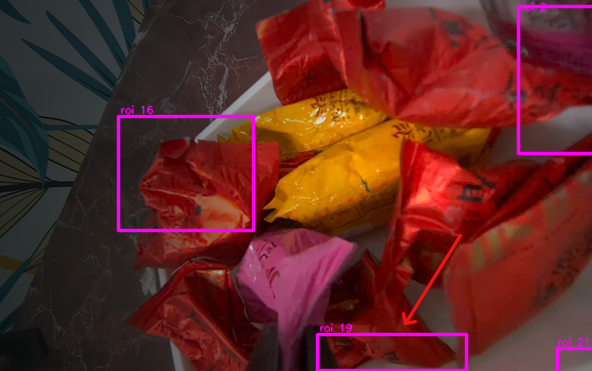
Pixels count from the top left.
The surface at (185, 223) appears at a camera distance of 0.12 meters.
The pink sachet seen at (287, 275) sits 0.09 meters from the camera.
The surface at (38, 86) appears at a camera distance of 0.36 meters.
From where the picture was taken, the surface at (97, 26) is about 0.40 meters away.
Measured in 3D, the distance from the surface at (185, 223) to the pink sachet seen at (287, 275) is 0.06 meters.
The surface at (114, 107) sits 0.36 meters from the camera.
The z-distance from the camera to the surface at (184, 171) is 0.12 meters.
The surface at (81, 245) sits 0.32 meters from the camera.
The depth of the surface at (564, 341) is 0.08 meters.
